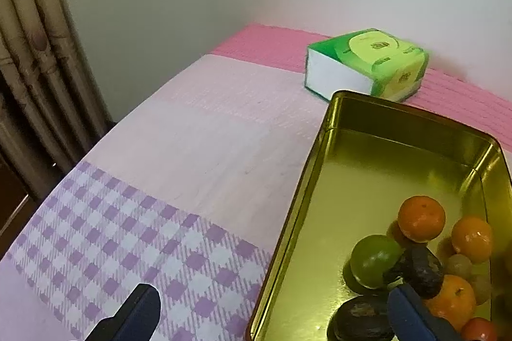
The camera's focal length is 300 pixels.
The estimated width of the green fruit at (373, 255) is 1.1 inches.
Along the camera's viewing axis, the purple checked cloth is 8.9 inches out.
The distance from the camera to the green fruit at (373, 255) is 7.2 inches.
